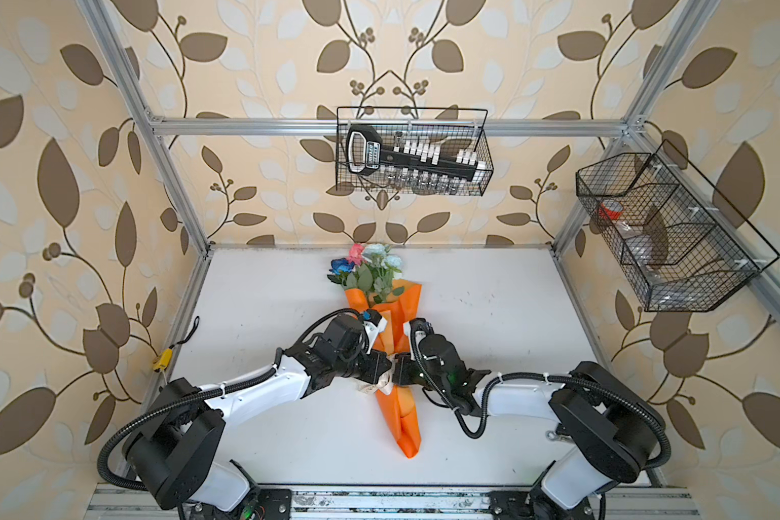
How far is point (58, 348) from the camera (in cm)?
68.5
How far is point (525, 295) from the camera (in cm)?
110.4
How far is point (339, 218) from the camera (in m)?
1.19
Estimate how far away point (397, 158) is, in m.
0.86
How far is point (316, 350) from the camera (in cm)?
68.5
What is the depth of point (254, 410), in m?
0.52
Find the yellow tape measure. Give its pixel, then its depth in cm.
(164, 360), 99.1 cm
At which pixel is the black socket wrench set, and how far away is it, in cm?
(414, 160), 85.7 cm
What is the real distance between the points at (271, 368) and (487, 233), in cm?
91.8
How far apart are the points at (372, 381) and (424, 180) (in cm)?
49.0
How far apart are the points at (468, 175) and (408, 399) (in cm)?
52.2
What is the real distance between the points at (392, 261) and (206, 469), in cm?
77.6
